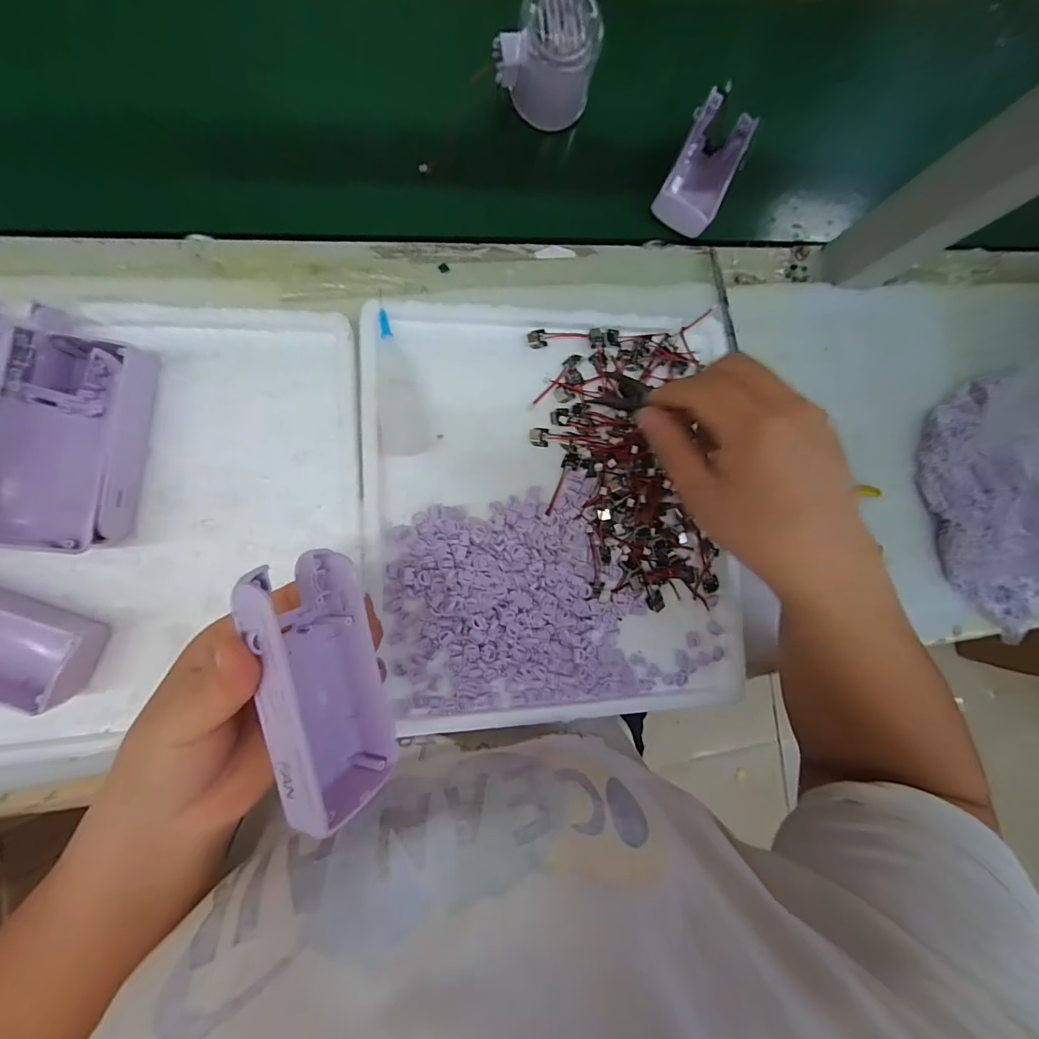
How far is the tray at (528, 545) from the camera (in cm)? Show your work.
Endpoints: (544, 310), (544, 723)
True size ≈ 28.3 cm
Apparent size = 723 - 310 = 413 px
Focal length ≈ 450 px
Depth = focal length · true size / apparent size = 450 · 28.3 / 413 = 30.8 cm
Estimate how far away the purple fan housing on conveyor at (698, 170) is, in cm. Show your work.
Endpoints: (729, 82), (662, 223)
True size ≈ 12.0 cm
Apparent size = √((729 - 662)² + (223 - 82)²) = 156 px
Depth = focal length · true size / apparent size = 450 · 12.0 / 156 = 34.6 cm
